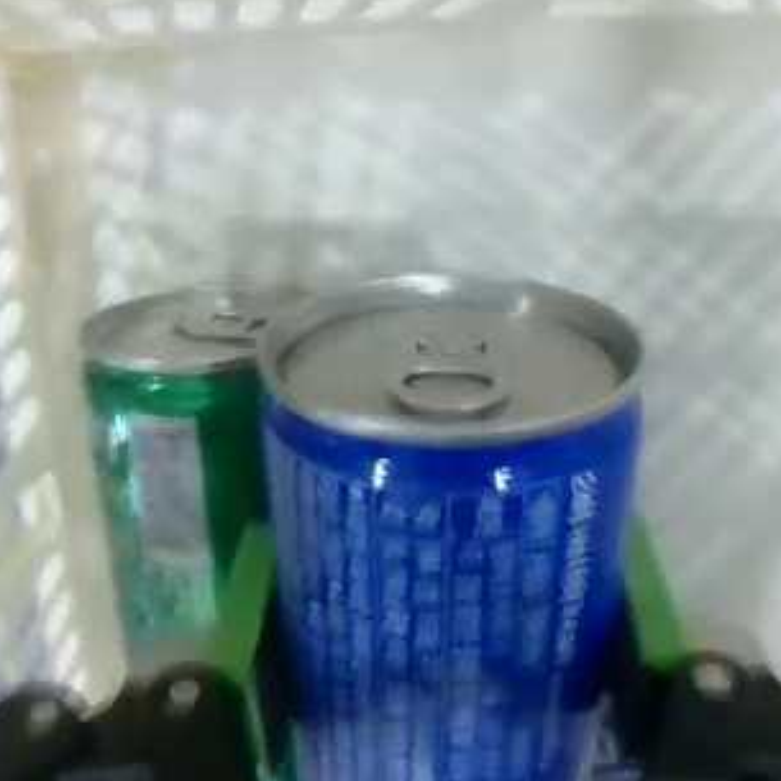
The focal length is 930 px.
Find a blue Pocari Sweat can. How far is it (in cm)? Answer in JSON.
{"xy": [446, 413], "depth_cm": 10.7}
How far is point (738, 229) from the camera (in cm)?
17.8
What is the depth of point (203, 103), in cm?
18.6
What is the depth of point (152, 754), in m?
0.090
